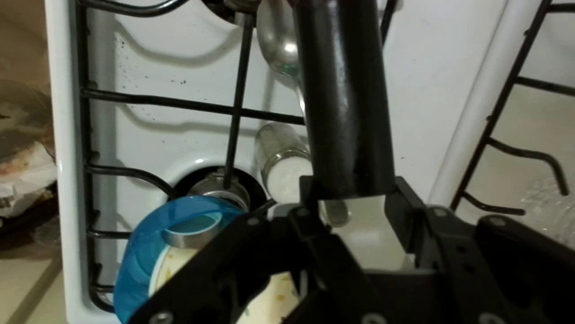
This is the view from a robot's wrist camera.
Find the white-lidded jar. Give the pixel, then the depth in centimeters. Not visible? Then just say n/a.
<286, 173>, 24 centimeters

Point to a blue bowl. Not visible? Then just say n/a.
<134, 257>

Do you have the spoon in sight?
yes

Tell me how far into the scene the stove grate located at <236, 110> sits, measured from the camera. Round it. Not visible? Then just say n/a.
Around 25 centimeters.

